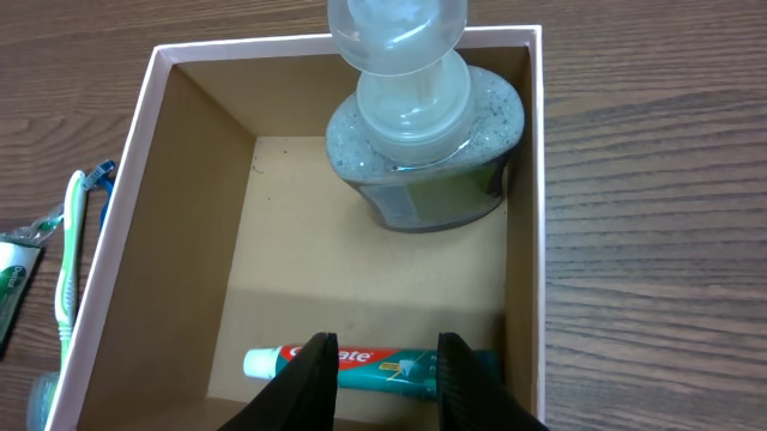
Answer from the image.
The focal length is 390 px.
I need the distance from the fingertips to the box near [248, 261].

19.3 cm

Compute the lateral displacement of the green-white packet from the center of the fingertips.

27.6 cm to the left

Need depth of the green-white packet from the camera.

29.6 cm

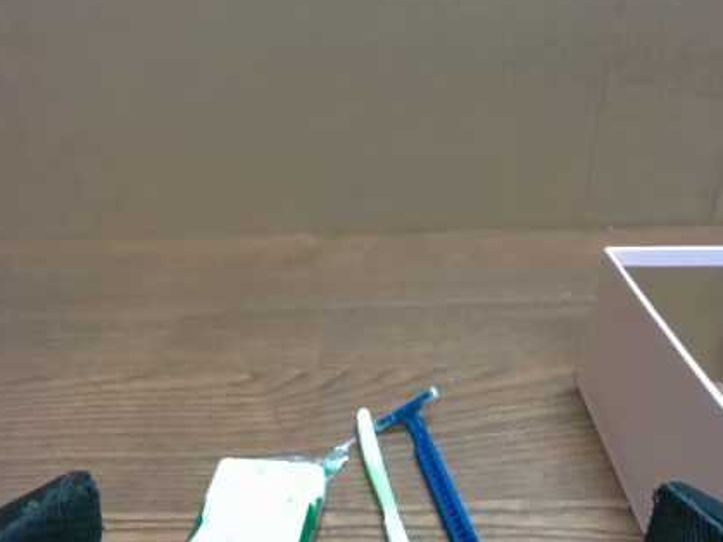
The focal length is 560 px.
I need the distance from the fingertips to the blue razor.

25.7 cm

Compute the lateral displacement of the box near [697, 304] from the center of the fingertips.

19.7 cm to the right

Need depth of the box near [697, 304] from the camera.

34.5 cm

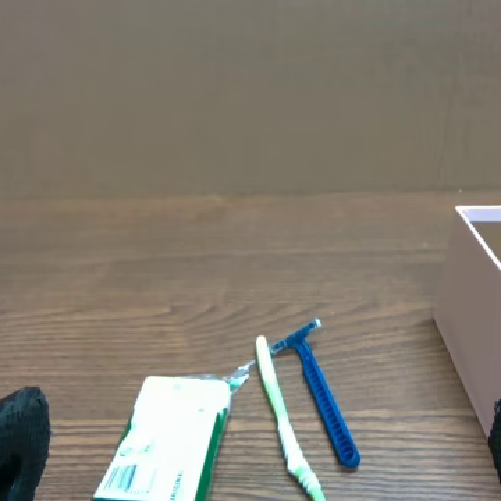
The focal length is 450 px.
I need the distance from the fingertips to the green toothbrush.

18.4 cm

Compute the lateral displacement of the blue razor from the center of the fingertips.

1.7 cm to the right

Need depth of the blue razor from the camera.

34.9 cm

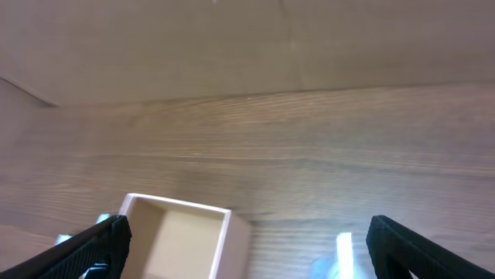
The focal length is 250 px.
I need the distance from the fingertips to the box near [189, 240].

39.2 cm

